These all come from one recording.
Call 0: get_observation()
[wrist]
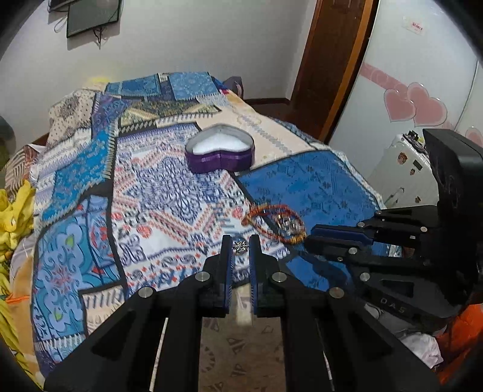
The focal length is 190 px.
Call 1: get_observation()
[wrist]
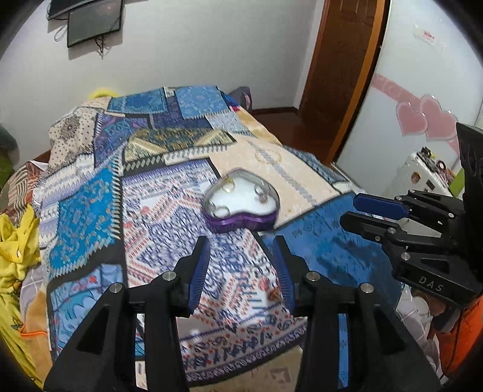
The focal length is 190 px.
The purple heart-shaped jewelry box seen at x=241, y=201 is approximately 10 cm in width.
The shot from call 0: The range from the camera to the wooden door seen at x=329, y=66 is 143 cm.
